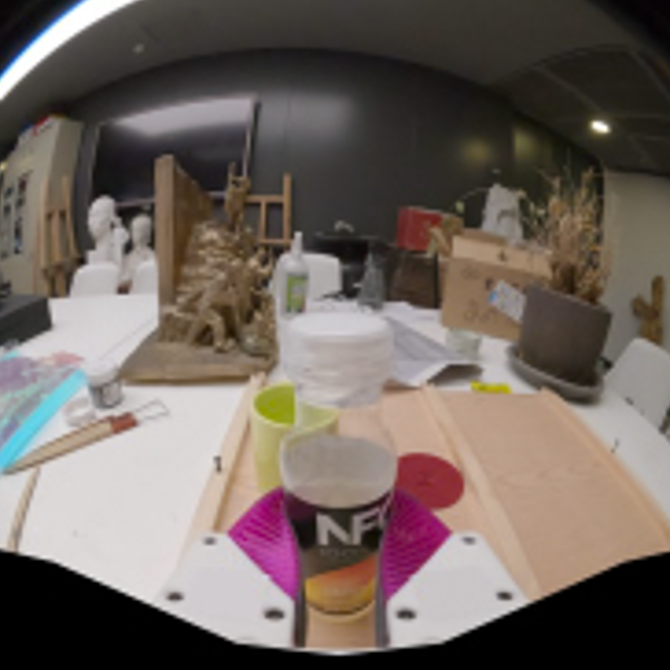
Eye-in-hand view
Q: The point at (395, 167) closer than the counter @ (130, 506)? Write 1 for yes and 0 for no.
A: 0
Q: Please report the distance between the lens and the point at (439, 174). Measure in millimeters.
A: Roughly 2320 mm from the viewpoint.
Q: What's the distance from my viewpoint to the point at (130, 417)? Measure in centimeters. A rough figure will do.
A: 35 cm or so.
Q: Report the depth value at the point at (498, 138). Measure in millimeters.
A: Around 2239 mm.
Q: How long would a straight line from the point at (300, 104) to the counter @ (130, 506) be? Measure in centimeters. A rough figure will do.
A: Around 270 cm.
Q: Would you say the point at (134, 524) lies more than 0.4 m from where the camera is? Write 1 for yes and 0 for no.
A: 0
